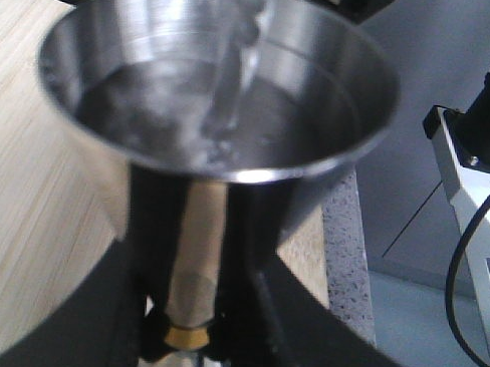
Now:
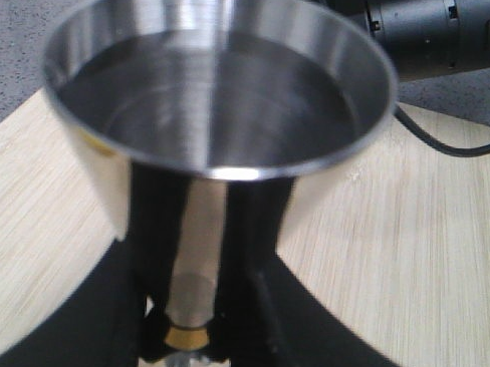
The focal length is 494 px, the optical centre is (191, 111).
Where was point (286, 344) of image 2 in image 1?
on the gripper
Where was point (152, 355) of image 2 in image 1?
on the gripper
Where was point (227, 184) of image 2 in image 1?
moved
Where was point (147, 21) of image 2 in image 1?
moved
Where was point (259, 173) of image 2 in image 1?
moved
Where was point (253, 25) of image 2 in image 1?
moved
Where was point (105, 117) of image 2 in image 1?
moved
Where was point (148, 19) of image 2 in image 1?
moved
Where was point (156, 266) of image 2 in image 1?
on the gripper
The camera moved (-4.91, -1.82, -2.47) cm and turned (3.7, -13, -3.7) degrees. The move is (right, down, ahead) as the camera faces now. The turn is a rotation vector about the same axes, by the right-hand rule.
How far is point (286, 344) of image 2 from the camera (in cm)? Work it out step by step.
Match in image 1: it moves with the camera, so can't triangulate
Estimated depth ≈ 6.7 cm
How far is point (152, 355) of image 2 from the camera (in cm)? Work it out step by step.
Match in image 1: it moves with the camera, so can't triangulate
Estimated depth ≈ 6.4 cm
